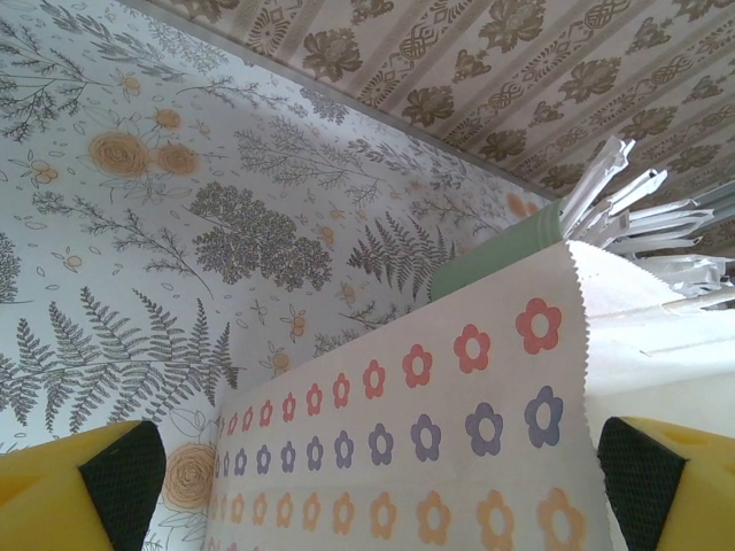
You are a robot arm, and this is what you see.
Question: What's the distance to the bag at <482, 379> from the camera position? No need to be exact. Reply in plain English.
Answer: It's roughly 0.12m from the lens.

Question: Between the spot at <101, 156> and the spot at <426, 105>, which is nearer the lens? Reply in plain English.
Answer: The spot at <101, 156>, by the look of it.

Question: Depth reading at the spot at <450, 349>? No need to be exact. Reply in plain English.
Answer: The camera is 0.13m from the spot at <450, 349>.

Question: please estimate depth for the spot at <425, 411>
No need to be exact. Reply in plain English.
Answer: I'd say 0.14m.

